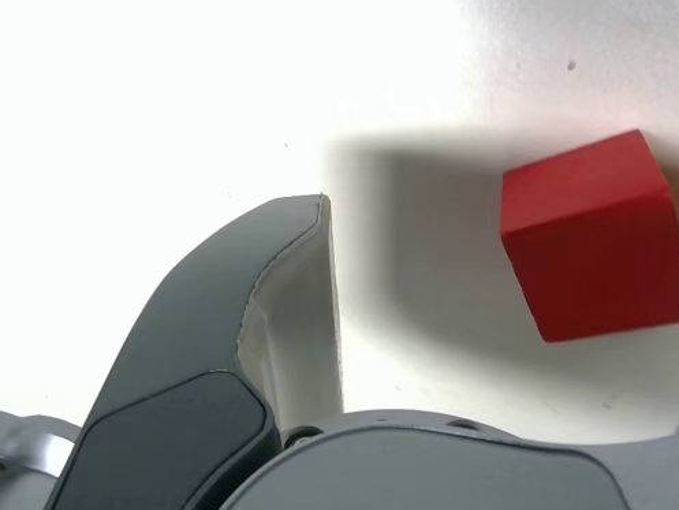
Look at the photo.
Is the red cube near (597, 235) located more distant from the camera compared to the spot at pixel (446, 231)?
No.

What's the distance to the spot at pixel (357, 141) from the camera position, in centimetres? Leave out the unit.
18.0

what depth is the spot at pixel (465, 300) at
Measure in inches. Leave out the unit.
8.0

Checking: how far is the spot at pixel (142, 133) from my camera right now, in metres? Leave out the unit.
0.201

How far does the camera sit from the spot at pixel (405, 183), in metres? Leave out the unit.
0.184

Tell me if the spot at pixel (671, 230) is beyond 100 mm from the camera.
Yes.

